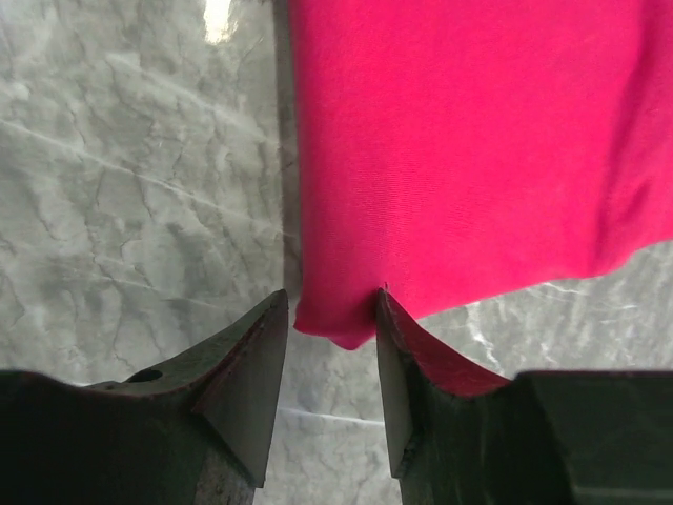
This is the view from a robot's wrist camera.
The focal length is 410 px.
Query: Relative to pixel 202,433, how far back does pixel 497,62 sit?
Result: roughly 3.5 inches
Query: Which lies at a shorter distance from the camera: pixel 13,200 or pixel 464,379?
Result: pixel 464,379
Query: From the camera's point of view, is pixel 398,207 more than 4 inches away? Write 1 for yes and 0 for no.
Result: 1
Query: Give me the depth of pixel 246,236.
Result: roughly 5.9 inches
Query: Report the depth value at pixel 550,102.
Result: roughly 6.7 inches
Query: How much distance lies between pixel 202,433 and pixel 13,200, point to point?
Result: roughly 3.9 inches
